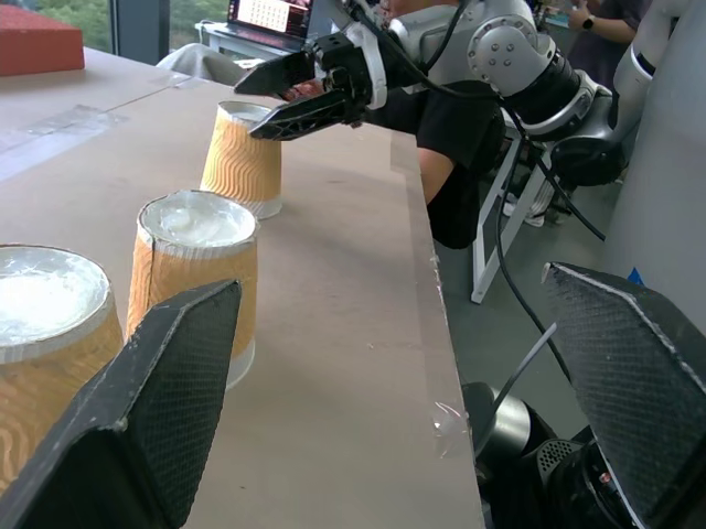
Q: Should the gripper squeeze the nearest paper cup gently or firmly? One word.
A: Gently
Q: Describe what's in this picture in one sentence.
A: Three upside-down paper cups stand in a row on a table, with a robot arm's gripper by the farthest one and another gripper's dark fingers in the foreground.
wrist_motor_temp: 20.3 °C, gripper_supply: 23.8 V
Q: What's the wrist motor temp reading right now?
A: The wrist motor temperature reads 20.3 °C.
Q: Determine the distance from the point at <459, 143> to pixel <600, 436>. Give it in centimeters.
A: ~85.3 cm
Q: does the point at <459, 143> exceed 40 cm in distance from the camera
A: Yes
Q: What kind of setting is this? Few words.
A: indoor robotics workspace
